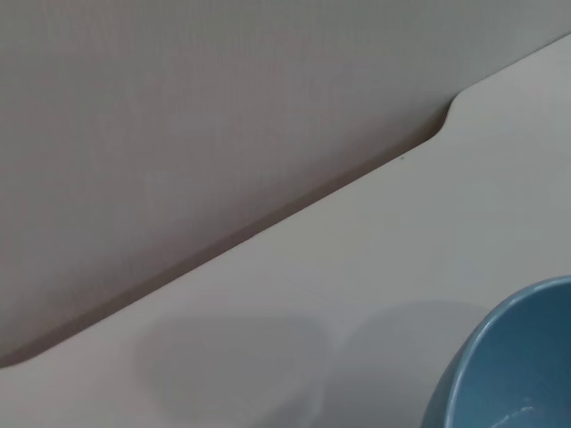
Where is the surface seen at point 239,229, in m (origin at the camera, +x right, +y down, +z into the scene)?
(-0.027, 0.009, 0.369)

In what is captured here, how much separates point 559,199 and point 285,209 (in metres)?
0.182

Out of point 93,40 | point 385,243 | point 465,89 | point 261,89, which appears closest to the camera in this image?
point 93,40

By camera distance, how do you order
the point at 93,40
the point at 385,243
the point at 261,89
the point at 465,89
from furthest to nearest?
the point at 465,89, the point at 385,243, the point at 261,89, the point at 93,40

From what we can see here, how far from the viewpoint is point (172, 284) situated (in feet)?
1.066

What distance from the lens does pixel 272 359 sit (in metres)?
0.298

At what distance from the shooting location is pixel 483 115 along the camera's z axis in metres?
0.408

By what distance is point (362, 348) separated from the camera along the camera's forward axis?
0.302 meters

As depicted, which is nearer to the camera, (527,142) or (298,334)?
(298,334)

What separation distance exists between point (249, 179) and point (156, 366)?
122 mm

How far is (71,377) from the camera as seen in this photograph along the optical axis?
0.291m

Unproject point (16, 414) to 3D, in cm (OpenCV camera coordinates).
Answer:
(-13.4, 10.1, 28.0)

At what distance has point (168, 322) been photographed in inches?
12.22

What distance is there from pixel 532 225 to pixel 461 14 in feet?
0.463

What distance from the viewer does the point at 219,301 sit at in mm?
318

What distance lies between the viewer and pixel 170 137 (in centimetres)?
27.1

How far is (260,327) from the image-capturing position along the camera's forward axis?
1.012 ft

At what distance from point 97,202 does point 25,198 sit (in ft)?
0.117

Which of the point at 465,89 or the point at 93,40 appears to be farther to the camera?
the point at 465,89

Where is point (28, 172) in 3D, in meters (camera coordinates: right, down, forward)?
(-0.109, -0.019, 0.237)

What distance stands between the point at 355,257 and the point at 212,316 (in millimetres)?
94

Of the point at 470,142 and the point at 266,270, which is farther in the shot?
the point at 470,142

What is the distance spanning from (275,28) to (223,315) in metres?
0.158
